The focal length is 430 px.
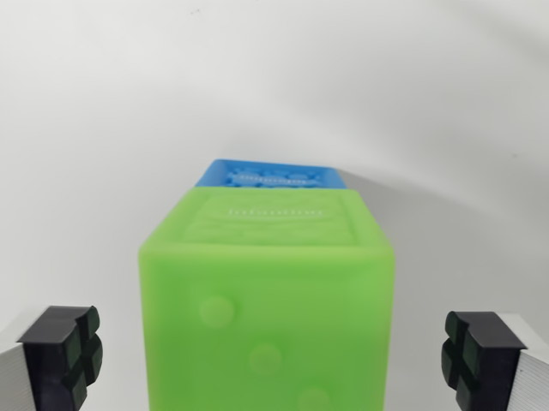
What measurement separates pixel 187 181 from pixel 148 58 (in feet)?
0.172

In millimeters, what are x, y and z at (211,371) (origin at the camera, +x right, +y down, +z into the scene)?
(-15, 36, 94)

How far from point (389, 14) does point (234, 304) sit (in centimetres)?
13.6

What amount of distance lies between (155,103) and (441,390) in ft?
0.636

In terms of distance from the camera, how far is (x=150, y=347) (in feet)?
0.305

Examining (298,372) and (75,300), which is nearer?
(298,372)

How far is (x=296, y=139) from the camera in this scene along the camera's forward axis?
0.186m

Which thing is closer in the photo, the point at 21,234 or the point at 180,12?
the point at 180,12

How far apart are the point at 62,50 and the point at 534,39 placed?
189mm

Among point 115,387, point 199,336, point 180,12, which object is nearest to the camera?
point 199,336

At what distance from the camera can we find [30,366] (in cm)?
8.9

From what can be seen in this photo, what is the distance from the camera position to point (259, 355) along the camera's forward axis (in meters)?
0.094

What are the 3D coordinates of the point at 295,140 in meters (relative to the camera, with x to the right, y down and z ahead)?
(0.006, -0.028, 0.186)

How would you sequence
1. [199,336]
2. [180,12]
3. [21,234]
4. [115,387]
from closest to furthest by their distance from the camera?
[199,336] < [180,12] < [21,234] < [115,387]

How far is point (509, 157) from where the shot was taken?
0.188m

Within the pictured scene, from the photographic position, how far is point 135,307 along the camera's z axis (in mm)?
208

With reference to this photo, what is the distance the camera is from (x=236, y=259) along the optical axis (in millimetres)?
88

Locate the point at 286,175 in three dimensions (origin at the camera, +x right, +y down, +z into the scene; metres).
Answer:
(0.002, -0.013, 0.176)

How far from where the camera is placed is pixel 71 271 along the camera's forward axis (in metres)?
0.202

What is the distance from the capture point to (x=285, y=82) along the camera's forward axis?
0.179m

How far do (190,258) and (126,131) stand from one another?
116 millimetres

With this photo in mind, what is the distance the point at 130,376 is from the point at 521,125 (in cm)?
21.5
